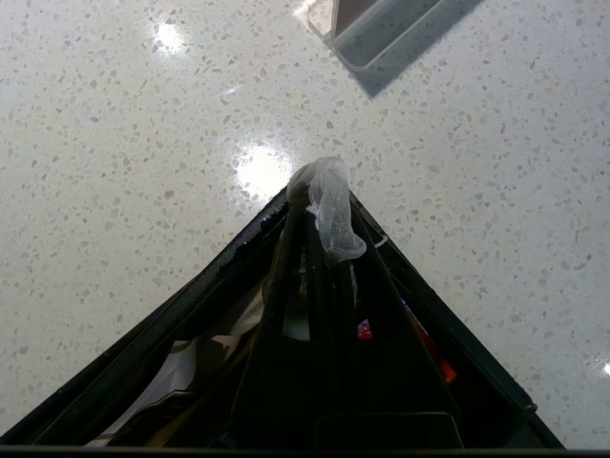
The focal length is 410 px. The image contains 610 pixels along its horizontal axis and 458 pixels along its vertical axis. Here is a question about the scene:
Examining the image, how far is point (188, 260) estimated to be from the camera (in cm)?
22.5

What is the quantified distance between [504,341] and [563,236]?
0.214ft

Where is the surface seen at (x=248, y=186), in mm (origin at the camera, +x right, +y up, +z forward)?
(-32, 24, 227)

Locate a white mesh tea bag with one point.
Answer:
(332, 217)

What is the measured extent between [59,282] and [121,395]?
5.10 inches

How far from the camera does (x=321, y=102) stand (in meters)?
0.231

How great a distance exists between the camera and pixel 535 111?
23.0 centimetres

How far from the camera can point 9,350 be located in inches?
8.67

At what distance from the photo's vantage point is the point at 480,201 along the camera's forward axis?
0.750 ft

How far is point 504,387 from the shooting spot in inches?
6.09

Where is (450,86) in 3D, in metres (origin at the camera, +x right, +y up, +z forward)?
(0.079, 0.078, 0.231)

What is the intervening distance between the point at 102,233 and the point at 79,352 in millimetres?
67

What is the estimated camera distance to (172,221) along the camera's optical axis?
8.89 inches

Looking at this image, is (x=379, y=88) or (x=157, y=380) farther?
(x=379, y=88)

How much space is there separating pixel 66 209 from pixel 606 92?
0.997 feet

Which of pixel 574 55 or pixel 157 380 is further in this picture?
pixel 574 55

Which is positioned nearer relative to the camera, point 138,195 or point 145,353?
point 145,353

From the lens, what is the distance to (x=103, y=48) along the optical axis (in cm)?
23.1
